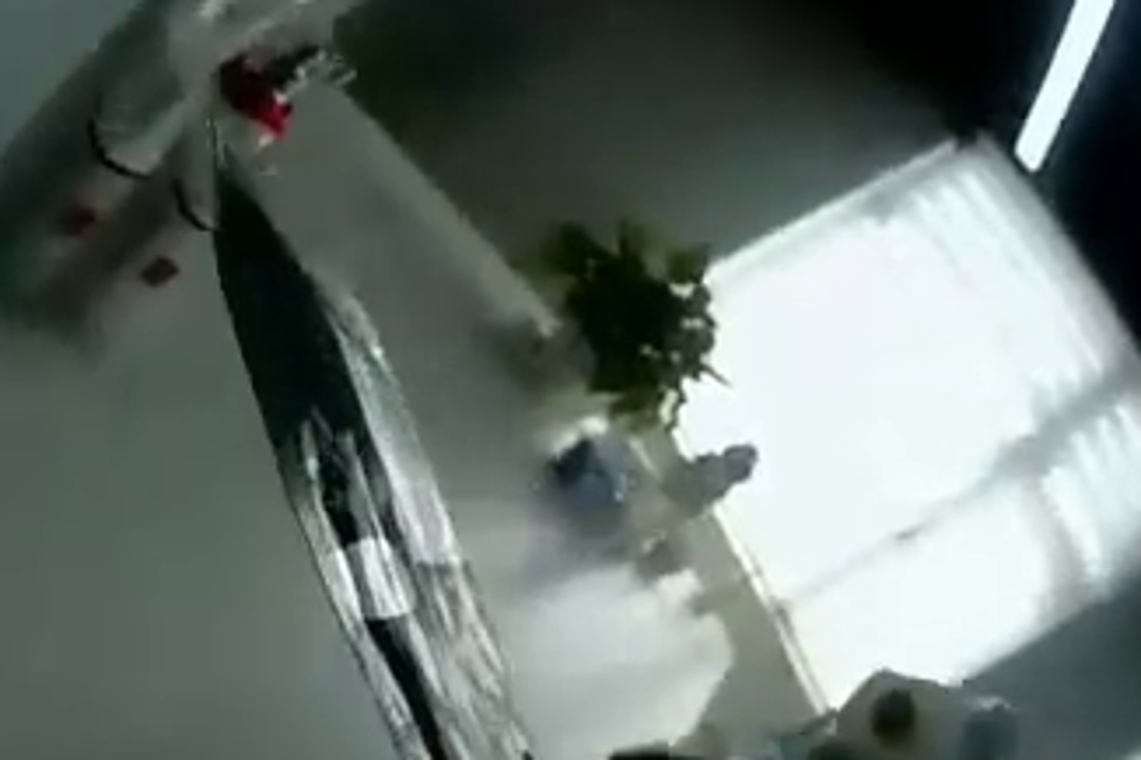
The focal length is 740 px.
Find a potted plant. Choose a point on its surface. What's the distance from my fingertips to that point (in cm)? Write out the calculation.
Where the fingertips would meet: pixel (521, 757), depth: about 12.4 cm
Potted plant: pixel (628, 295), depth: about 118.0 cm
Forward = object depth - fingertip depth = 118.0 - 12.4 = 105.6 cm
Right of the fingertips: about 15.3 cm
Down from the fingertips: about -33.6 cm
Distance = sqrt(forward^2 + right^2 + down^2) = sqrt(105.6^2 + 15.3^2 + (-33.6)^2) = 111.9 cm
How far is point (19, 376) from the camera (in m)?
0.233
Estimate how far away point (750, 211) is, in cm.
245.1
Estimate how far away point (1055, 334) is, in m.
2.119
